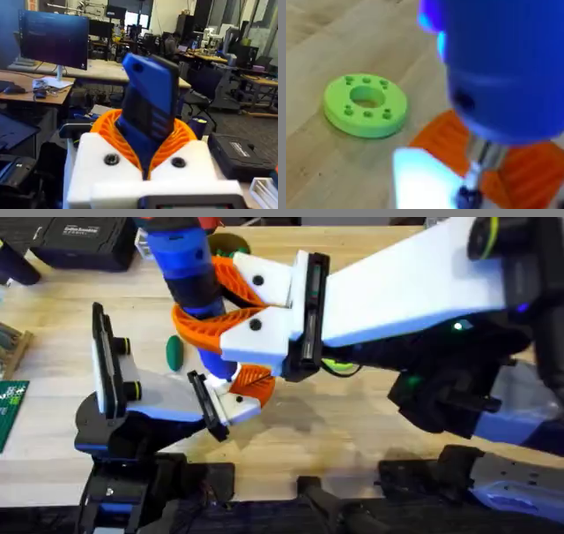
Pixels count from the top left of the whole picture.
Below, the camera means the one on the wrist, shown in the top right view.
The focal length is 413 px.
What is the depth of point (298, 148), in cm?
38.6
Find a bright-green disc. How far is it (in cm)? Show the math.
Pixel: (366, 107)
Endpoints: (322, 105), (408, 105)
Size in the image = 408 - 322 = 86 px
True size: about 8.8 cm
Distance from the camera = focal length * true size / size in the image = 413 * 8.8 / 86 = 42.3 cm
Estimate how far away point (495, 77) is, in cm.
9.5
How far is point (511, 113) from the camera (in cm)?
9.9
